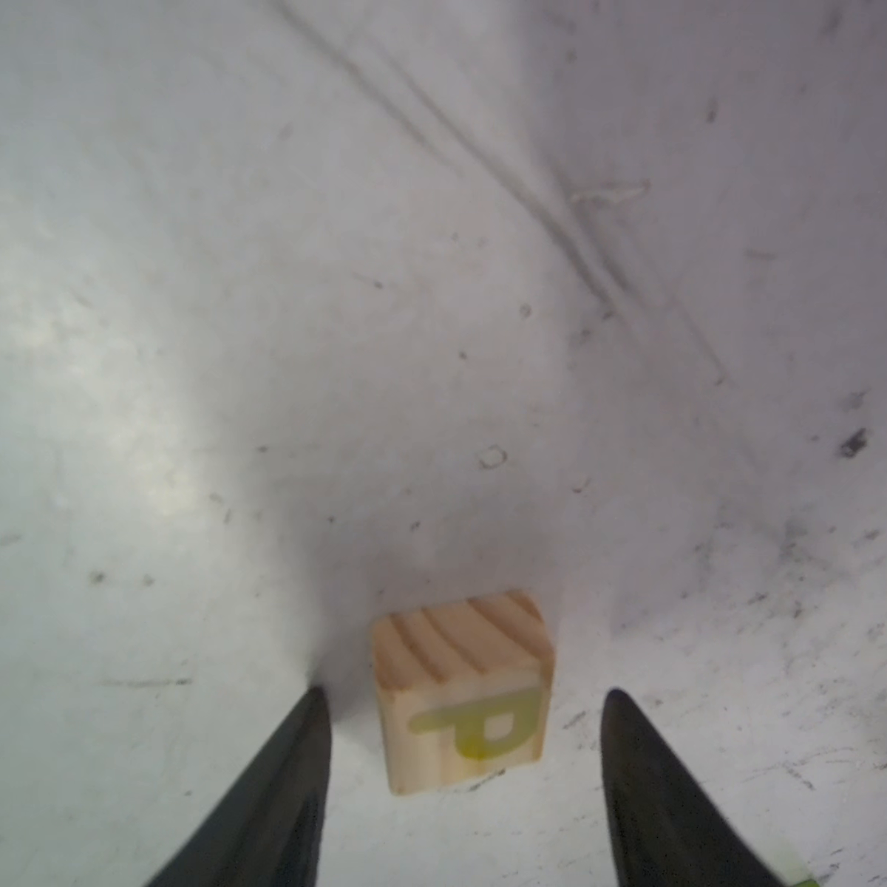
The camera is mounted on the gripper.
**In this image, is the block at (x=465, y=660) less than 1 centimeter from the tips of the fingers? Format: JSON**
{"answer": false}

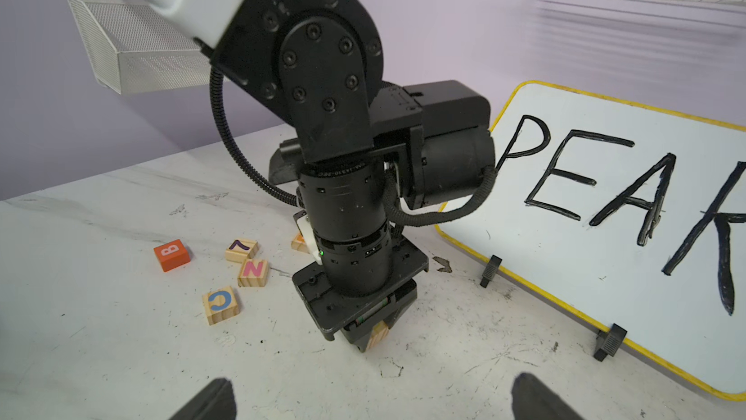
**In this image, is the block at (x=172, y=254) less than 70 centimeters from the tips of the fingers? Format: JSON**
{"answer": true}

